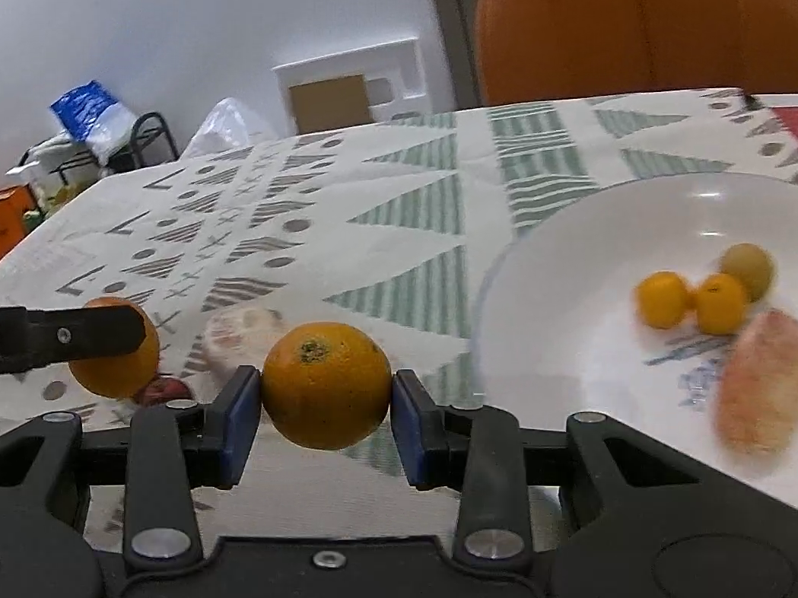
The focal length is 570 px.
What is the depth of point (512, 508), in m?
0.063
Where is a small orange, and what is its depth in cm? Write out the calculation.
Pixel: (327, 374)
Edges: (326, 322), (326, 449)
Apparent size = 449 - 322 = 127 px
Real size ≈ 3.0 cm
Distance = focal length · real size / apparent size = 570 · 3.0 / 127 = 13.5 cm
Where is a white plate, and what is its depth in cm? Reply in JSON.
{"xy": [560, 340], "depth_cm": 21.4}
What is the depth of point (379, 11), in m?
1.567
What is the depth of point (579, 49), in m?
0.610
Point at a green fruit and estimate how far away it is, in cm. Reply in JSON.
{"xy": [745, 261], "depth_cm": 19.3}
